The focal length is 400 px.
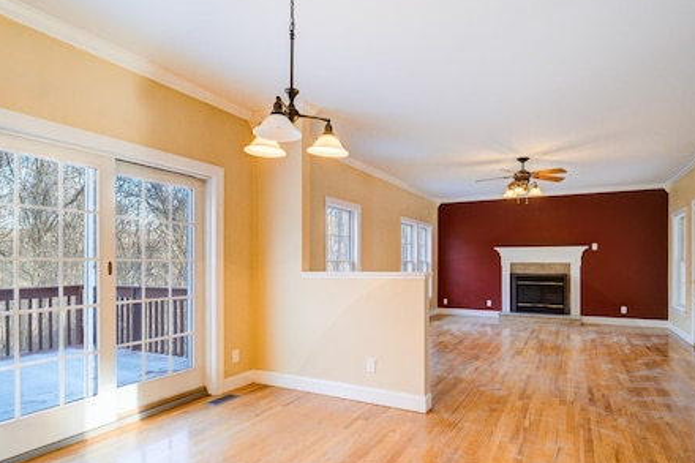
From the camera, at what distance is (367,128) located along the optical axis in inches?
184

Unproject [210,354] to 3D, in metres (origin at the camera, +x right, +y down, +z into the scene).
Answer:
(-1.24, 1.15, 3.70)

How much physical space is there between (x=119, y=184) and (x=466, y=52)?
9.02 ft

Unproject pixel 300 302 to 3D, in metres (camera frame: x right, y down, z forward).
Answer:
(-0.43, 0.71, 3.87)

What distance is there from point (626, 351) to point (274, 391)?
189 inches

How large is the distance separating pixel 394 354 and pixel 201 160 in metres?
2.39

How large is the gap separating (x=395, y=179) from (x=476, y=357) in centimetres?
359

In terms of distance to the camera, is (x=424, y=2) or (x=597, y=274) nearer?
(x=424, y=2)

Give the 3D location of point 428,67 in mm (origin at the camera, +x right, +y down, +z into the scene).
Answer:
(650, -1255, 3171)

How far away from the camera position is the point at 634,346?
5463mm

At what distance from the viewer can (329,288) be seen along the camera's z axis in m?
3.73

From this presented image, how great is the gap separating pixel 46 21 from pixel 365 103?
2.36m

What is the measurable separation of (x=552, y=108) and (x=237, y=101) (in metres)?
3.00

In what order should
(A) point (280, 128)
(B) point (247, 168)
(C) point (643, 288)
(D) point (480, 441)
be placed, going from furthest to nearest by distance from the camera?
(C) point (643, 288), (B) point (247, 168), (D) point (480, 441), (A) point (280, 128)

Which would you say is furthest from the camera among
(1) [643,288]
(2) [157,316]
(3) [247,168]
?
(1) [643,288]

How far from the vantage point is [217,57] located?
3121mm

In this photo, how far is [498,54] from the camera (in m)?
2.93

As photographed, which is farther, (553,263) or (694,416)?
(553,263)

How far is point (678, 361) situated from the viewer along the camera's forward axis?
4.59 metres

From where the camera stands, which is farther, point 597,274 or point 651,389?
point 597,274

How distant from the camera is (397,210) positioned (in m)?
7.57

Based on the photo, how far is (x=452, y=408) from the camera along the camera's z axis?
3.25 m

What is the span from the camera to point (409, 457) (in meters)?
2.42
